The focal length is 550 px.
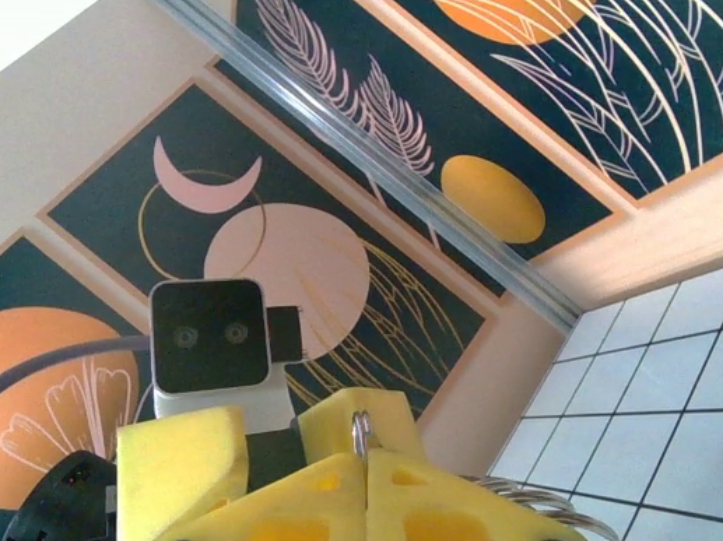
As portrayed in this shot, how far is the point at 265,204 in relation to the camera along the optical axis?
865 millimetres

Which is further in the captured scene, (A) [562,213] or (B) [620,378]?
(A) [562,213]

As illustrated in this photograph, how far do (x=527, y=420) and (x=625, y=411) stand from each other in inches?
7.88

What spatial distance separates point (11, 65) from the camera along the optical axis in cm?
81.8

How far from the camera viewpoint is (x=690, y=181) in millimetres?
597

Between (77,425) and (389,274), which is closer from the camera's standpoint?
(77,425)

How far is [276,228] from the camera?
859 millimetres

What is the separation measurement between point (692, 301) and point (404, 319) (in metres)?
0.392

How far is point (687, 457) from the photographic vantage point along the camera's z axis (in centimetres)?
47.4

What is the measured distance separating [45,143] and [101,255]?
0.190m

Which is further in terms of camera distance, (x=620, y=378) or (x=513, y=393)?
(x=513, y=393)

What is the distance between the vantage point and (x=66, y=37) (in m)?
0.850

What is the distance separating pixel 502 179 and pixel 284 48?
1.290 ft

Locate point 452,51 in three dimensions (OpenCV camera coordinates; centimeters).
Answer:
(10.9, -26.3, 66.4)

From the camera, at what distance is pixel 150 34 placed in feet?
2.914

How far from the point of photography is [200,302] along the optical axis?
0.682 feet

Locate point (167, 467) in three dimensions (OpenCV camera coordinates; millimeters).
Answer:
(-41, 41, 114)

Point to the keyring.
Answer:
(358, 427)
